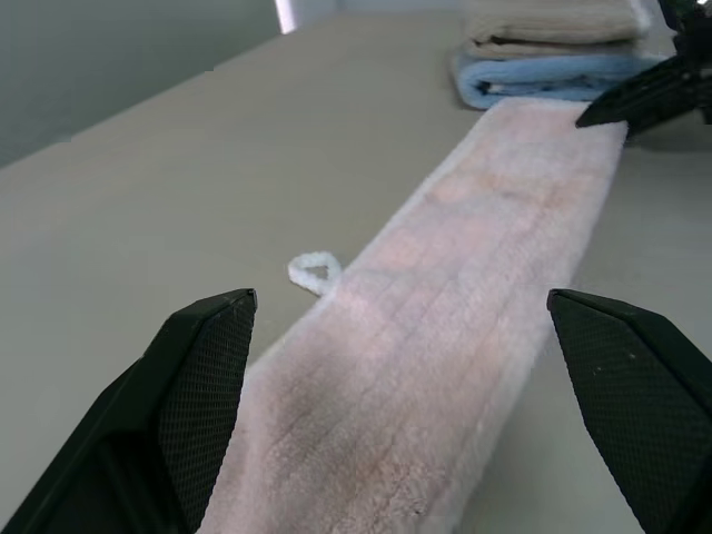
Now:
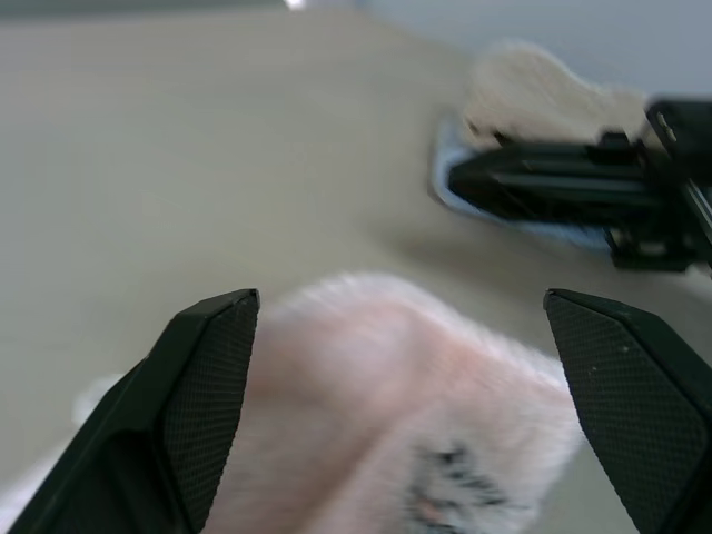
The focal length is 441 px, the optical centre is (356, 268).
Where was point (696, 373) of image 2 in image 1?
on the gripper
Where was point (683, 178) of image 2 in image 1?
out of view
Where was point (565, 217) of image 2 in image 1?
moved
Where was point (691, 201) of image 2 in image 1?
out of view
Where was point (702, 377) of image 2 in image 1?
on the gripper
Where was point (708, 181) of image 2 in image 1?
out of view
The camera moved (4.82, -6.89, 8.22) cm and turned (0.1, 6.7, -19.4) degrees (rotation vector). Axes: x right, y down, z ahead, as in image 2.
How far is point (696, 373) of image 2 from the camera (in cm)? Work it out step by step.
Match in image 1: it moves with the camera, so can't triangulate
Depth by eye ≈ 6.5 cm
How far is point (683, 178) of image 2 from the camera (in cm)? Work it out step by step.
Match in image 1: out of view, so can't triangulate
Depth by eye ≈ 14.9 cm
